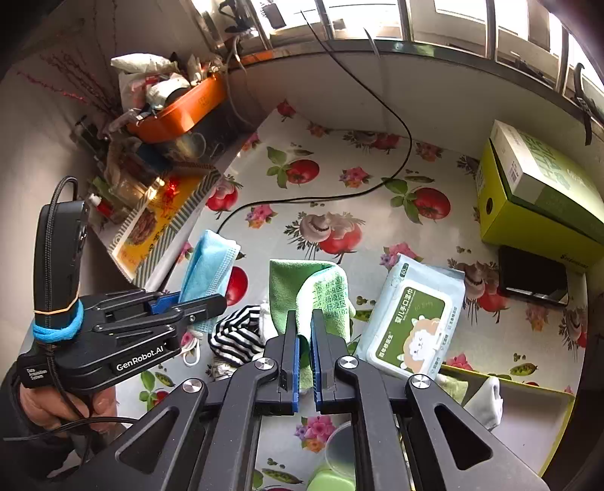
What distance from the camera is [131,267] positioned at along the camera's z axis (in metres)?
0.458

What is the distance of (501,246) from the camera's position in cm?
25.6

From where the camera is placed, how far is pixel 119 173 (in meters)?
0.499

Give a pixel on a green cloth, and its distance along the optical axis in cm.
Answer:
(315, 295), 12.5 cm

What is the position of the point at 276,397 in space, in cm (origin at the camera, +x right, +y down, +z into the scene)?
(-0.8, 4.7, 6.7)

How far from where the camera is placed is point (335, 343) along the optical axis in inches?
3.62

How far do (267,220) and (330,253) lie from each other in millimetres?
131

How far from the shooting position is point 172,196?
1.744 ft

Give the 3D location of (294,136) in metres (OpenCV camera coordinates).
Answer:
(-0.015, -0.264, 0.462)

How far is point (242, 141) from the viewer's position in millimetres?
573

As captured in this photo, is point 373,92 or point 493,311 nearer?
point 493,311

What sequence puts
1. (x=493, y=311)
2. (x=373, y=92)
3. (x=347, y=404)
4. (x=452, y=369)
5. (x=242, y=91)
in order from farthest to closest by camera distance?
(x=242, y=91), (x=373, y=92), (x=493, y=311), (x=452, y=369), (x=347, y=404)

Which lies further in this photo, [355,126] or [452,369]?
[355,126]

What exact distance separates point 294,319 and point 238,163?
1.296ft

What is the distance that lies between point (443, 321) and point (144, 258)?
577 mm

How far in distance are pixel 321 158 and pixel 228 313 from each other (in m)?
0.338

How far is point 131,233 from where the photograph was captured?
52.6cm

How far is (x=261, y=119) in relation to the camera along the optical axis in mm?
514

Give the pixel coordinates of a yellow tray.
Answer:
(544,423)

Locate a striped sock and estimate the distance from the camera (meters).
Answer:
(236, 334), 0.262 meters
